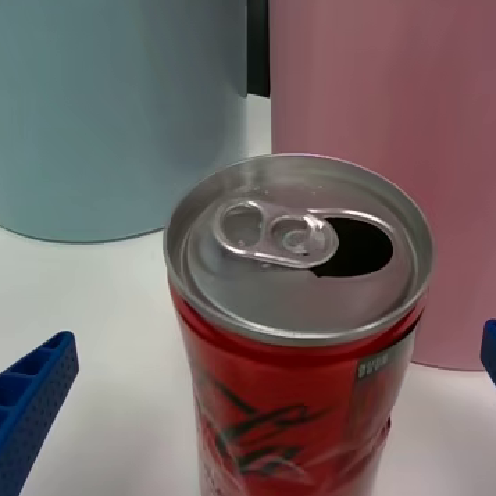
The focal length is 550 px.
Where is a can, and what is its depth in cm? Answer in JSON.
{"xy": [299, 317], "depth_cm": 9.2}
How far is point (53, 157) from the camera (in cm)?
22.1
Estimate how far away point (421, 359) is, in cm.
19.8
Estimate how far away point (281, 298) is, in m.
0.095
